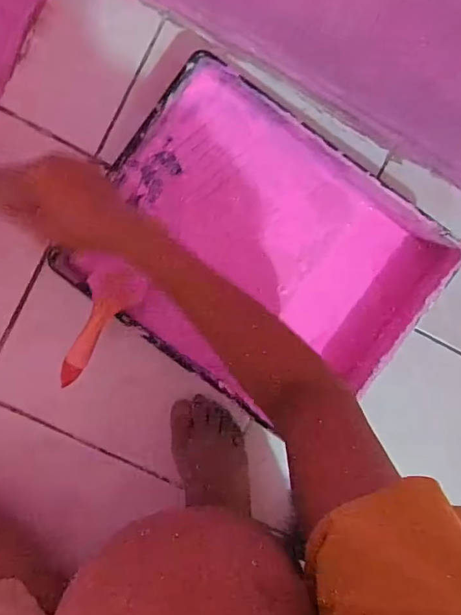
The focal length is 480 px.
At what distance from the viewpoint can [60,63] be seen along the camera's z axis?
1.718 feet

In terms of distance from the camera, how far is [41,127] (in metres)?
0.531

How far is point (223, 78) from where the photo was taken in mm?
496

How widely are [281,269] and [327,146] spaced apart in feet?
0.453

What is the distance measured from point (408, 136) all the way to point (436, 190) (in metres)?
0.076

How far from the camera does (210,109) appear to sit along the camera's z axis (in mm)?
509

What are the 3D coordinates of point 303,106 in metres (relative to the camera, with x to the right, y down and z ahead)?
(0.084, -0.230, 0.550)

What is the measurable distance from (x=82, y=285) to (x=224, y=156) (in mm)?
206

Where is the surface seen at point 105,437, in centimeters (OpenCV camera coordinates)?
(-15.1, 15.7, 57.6)

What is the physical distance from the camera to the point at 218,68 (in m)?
0.493

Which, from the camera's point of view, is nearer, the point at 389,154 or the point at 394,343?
the point at 394,343

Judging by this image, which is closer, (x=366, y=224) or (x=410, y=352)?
(x=366, y=224)

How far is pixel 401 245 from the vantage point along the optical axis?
519 mm

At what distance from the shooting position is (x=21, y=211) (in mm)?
538

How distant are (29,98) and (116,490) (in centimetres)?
45.5

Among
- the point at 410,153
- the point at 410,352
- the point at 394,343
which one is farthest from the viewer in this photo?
the point at 410,352

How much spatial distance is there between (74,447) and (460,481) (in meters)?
0.517

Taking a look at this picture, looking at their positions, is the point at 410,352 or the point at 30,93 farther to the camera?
the point at 410,352

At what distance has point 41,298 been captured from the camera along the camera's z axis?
0.551 m

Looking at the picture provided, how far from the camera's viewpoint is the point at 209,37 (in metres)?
0.543

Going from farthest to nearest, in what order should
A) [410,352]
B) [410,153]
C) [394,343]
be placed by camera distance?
[410,352] > [410,153] > [394,343]

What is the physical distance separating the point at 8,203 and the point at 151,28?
0.250 meters

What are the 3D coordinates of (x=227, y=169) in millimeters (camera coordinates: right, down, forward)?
(-3, -152, 528)
